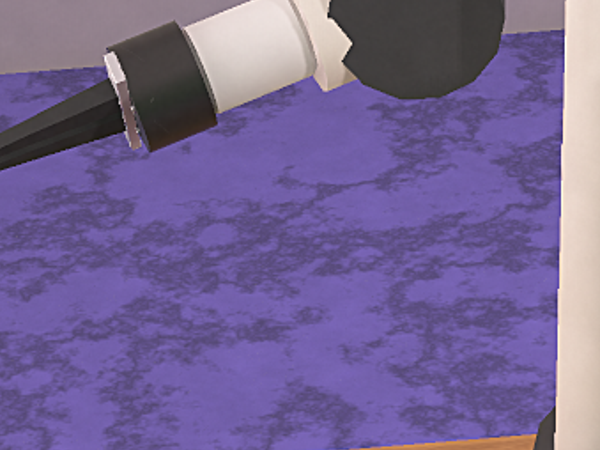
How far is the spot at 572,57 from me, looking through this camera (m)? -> About 1.33 m.
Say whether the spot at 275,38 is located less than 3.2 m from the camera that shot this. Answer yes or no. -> Yes.
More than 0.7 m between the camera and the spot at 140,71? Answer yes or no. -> Yes.
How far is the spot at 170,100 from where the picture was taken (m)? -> About 1.39 m.
